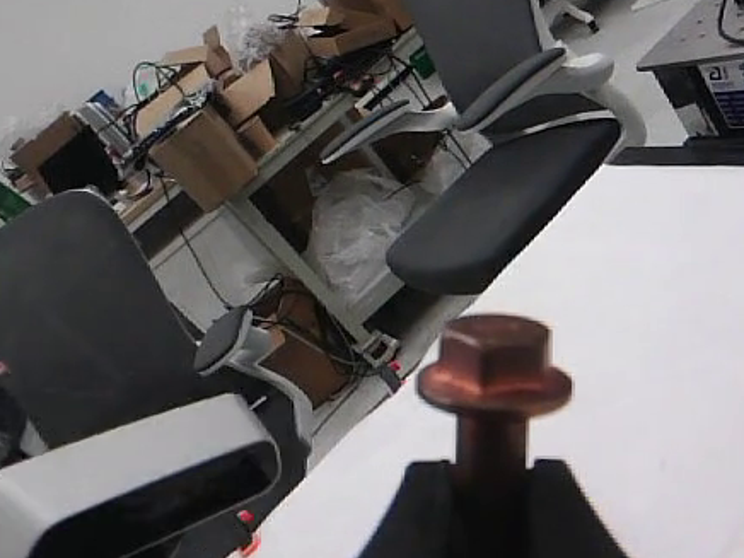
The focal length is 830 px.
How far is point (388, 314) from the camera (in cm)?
252.0
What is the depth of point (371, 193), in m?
2.554
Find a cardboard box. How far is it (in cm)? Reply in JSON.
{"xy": [203, 154], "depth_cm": 200.3}
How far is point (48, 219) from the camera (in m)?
1.412
